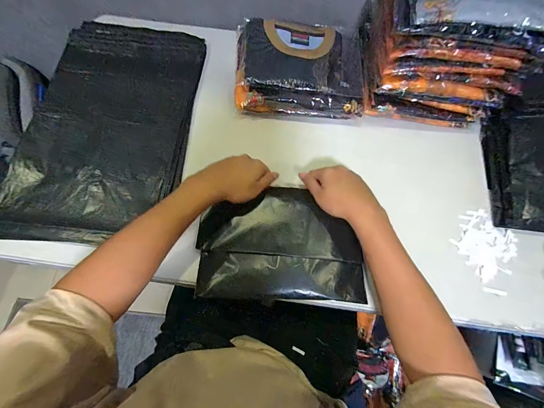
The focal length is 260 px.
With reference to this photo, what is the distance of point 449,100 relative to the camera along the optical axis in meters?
0.500

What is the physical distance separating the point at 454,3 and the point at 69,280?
637 mm

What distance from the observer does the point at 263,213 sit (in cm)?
46.2

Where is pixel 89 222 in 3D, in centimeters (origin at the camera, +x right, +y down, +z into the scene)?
(-32.2, 3.3, 46.5)

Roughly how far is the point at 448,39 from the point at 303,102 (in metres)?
0.247

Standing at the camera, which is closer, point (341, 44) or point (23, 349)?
point (23, 349)

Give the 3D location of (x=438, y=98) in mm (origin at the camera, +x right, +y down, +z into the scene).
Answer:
(312, -199, 494)

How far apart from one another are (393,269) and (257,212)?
0.752ft

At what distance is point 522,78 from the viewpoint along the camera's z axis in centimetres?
44.6

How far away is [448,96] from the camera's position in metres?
0.489

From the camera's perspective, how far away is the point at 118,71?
50.9 centimetres

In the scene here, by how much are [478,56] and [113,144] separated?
647 millimetres

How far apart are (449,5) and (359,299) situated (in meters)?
0.455

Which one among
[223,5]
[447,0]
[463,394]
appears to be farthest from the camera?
[223,5]

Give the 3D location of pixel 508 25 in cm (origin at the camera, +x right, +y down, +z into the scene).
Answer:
(33.1, -25.0, 36.6)

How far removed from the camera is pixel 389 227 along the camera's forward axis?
1.276 ft

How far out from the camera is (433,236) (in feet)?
1.653

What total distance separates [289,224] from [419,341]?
24.5cm

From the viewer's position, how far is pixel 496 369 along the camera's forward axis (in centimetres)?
70.9

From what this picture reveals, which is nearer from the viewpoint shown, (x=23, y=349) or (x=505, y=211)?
(x=23, y=349)

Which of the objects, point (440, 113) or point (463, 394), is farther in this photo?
point (440, 113)

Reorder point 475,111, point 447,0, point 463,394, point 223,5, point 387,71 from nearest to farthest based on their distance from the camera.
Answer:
point 463,394, point 447,0, point 387,71, point 475,111, point 223,5

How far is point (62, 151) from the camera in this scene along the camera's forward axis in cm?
49.5
